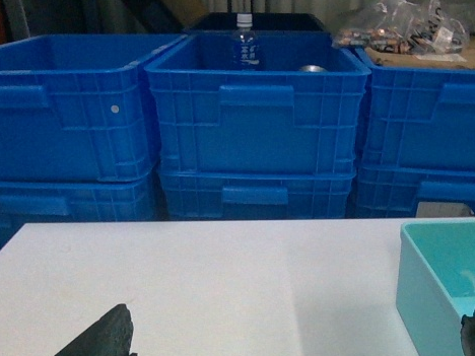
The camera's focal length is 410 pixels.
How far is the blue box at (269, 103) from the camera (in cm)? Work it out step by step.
Real size ≈ 28.9 cm
Endpoints: (157, 105), (360, 103)
Apparent size = √((360 − 157)² + (105 − 103)²) = 203 px
Depth = focal length × real size / apparent size = 410 × 28.9 / 203 = 58.4 cm
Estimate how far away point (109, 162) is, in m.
0.58
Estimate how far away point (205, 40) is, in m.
0.90
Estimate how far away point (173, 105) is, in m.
0.58
